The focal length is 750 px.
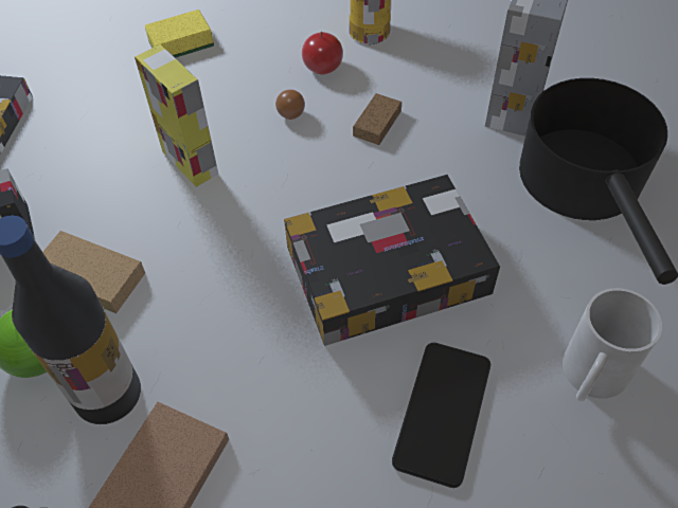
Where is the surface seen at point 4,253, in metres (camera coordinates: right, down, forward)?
(-0.268, 0.000, 0.604)

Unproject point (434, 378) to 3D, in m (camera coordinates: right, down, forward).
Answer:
(0.107, 0.140, 0.843)

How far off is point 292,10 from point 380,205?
493 mm

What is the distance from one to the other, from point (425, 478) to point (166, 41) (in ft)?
2.495

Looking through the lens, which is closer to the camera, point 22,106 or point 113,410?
point 113,410

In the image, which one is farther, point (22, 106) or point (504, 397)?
point (22, 106)

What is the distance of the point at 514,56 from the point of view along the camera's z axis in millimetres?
972

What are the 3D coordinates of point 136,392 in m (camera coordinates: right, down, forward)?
(-0.224, 0.153, 0.831)

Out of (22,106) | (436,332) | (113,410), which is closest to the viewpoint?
(113,410)

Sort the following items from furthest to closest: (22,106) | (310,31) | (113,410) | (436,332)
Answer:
1. (310,31)
2. (22,106)
3. (436,332)
4. (113,410)

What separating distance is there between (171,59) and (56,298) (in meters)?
0.384

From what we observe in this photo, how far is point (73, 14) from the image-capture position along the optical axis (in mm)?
1251

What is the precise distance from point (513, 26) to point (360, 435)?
0.532 m

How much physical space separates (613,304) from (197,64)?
722 mm

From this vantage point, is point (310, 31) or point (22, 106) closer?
point (22, 106)

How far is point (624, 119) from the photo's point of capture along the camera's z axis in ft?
3.352

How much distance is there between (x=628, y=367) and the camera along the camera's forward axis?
77.6 cm

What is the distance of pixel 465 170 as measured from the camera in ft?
3.394

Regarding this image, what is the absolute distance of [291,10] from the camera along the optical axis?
1249mm

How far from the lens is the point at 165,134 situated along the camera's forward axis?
3.289ft

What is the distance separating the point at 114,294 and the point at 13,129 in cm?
36.6

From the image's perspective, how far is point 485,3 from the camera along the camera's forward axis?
1.251 metres

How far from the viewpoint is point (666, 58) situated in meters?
1.163
